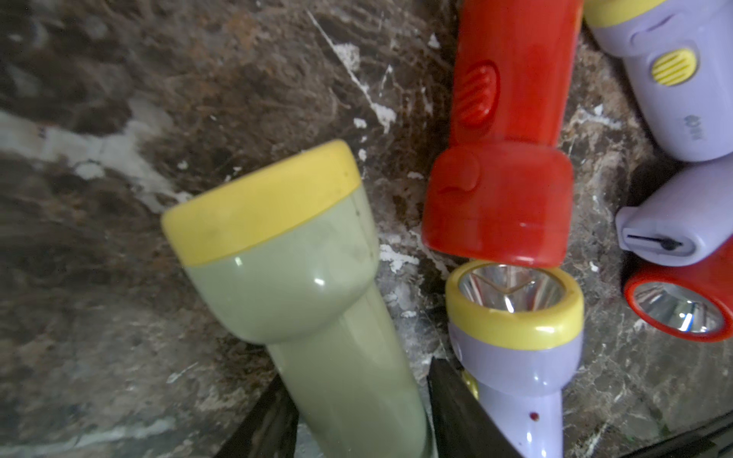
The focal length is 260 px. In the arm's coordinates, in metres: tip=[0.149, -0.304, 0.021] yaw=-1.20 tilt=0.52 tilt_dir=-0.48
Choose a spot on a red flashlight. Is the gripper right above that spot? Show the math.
Red flashlight: at (500, 186)
Going straight down, the gripper lands at: (363, 373)
Gap right in the picture: about 0.031 m
Gap up in the picture: about 0.063 m
Picture right, in the arm's axes = (cos(yaw), sin(yaw)) = (cos(-1.20), sin(-1.20)) = (0.362, -0.932)
Picture up, in the arm's axes = (-sin(yaw), cos(yaw)) = (0.932, 0.362)
Move = gap right * picture right + gap up * picture up = 0.031 * (0.362, -0.932) + 0.063 * (0.932, 0.362) = (0.070, -0.006) m
Goal = tip + move = (0.149, -0.304) + (0.070, -0.006) = (0.219, -0.310) m
Distance to move = sqrt(0.070^2 + (-0.006)^2) = 0.070 m
Lined up (within 0.02 m)? 0.070 >= 0.02, so no
